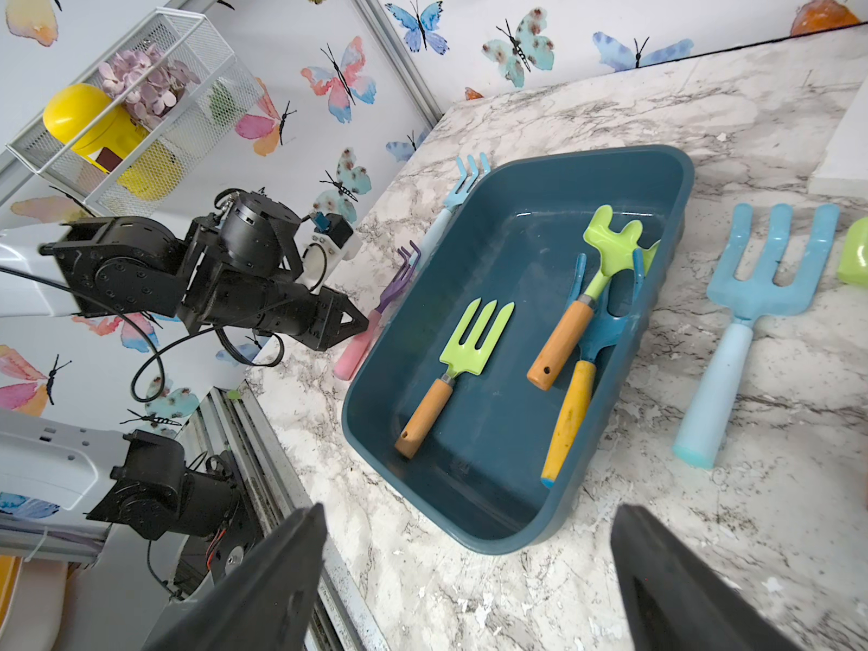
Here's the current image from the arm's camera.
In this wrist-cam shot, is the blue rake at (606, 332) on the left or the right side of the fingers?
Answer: right
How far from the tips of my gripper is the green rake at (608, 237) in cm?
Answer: 30.6
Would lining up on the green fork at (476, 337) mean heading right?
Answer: Yes.
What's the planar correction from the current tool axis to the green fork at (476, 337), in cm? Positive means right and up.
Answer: 1.7, -10.9
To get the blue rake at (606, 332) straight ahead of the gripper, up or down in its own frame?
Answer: down
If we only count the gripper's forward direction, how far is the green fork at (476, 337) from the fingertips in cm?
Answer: 29.7
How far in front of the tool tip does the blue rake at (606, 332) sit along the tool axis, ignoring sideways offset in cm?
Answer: 22.8
